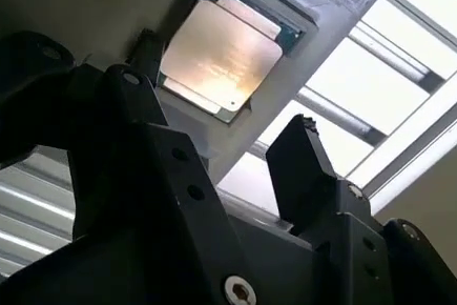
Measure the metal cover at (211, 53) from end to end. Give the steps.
Actual span ≈ 4.1 cm
Edge pixels: (178, 31), (258, 83)
Span in the image = √((258 - 178)² + (83 - 31)²) = 95 px
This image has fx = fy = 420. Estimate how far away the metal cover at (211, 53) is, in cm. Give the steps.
Distance from the camera = focal length · actual span / span in the image = 420 · 4.1 / 95 = 18.1 cm
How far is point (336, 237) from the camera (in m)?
0.094
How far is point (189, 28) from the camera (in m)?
0.166
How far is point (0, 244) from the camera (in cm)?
26.2
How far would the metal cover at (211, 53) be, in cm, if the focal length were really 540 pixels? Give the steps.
Distance from the camera = focal length · actual span / span in the image = 540 · 4.1 / 95 = 23.3 cm
